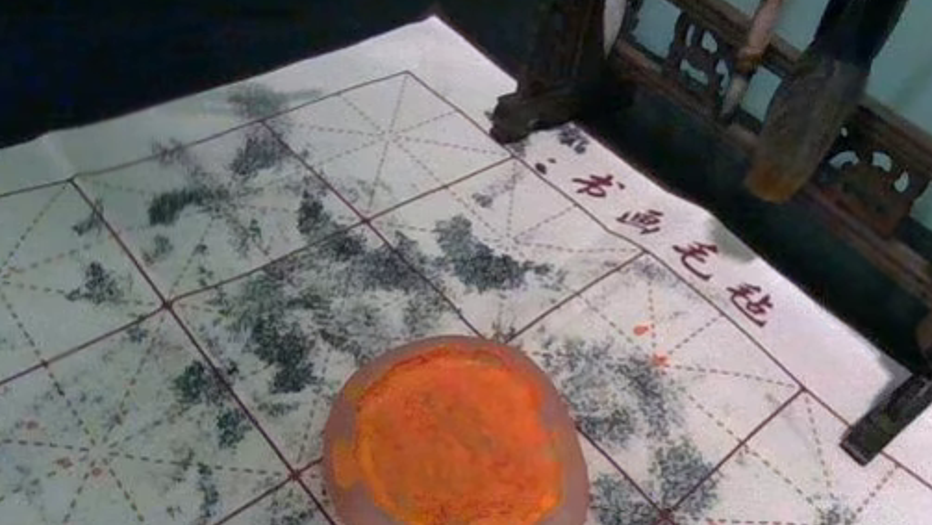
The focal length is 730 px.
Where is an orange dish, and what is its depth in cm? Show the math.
Pixel: (454, 464)
Opposite edges: (337, 508), (572, 422)
Size in pixels = √((572 − 337)² + (508 − 422)²) = 250 px
True size ≈ 9.0 cm
Distance from the camera = focal length × true size / size in pixels = 730 × 9.0 / 250 = 26.3 cm
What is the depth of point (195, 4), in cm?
45.7
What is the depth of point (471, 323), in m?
0.324
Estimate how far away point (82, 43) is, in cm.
41.2
